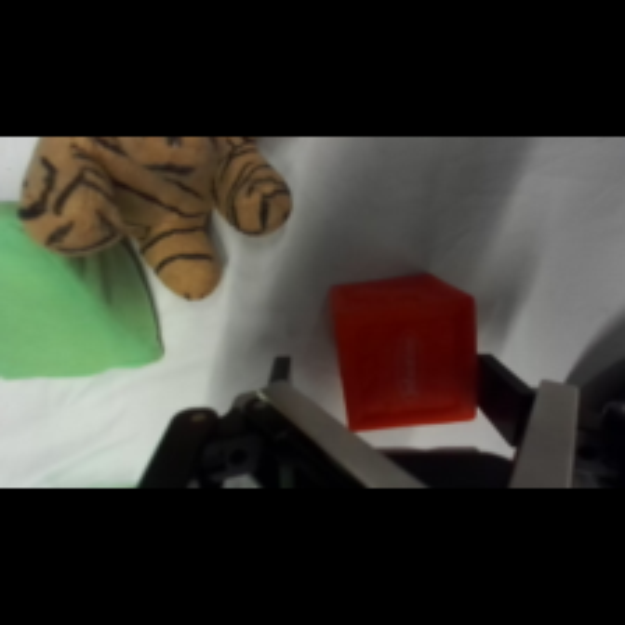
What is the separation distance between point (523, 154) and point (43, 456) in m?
0.33

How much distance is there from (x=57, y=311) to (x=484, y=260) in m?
0.21

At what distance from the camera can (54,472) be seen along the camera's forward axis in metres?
0.22

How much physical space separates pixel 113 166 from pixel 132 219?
0.03 meters

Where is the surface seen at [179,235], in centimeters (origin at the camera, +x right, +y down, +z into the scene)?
(-6.2, -3.7, 15.6)

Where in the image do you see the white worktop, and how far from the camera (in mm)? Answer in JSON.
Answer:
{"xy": [392, 210], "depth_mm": 174}

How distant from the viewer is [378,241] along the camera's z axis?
0.18m

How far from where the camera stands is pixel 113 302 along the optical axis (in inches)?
6.14

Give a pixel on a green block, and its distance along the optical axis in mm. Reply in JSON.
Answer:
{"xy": [71, 299], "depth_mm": 142}

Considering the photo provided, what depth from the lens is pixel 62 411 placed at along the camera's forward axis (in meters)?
0.20

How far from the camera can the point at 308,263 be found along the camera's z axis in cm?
18.1

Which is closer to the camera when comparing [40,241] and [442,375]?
[40,241]

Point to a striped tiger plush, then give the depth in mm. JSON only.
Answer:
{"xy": [168, 196], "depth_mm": 144}

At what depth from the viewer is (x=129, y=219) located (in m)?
0.15

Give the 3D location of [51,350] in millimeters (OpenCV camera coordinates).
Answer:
(-128, 16, 165)

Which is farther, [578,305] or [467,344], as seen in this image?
[578,305]

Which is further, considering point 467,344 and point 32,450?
point 32,450

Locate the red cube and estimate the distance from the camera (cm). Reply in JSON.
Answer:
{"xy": [403, 350], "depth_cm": 14.0}

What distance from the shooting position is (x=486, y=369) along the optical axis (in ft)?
0.44

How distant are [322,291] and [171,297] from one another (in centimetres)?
8.3

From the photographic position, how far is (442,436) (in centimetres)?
20.6
